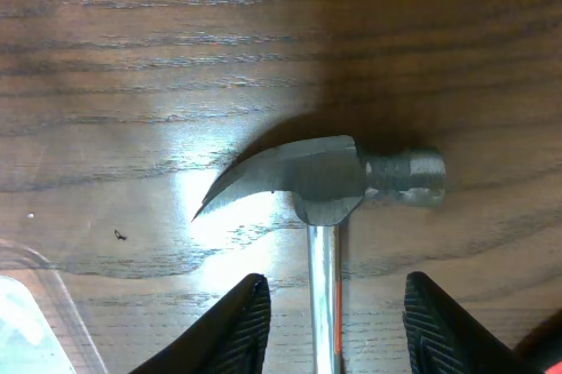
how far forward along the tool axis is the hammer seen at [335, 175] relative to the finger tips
11 millimeters

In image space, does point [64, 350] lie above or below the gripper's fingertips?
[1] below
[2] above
1

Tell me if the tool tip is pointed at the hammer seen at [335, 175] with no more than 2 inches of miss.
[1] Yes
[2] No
1

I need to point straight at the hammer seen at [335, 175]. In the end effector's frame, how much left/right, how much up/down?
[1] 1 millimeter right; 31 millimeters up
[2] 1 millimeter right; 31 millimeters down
1

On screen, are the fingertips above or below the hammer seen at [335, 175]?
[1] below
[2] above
1

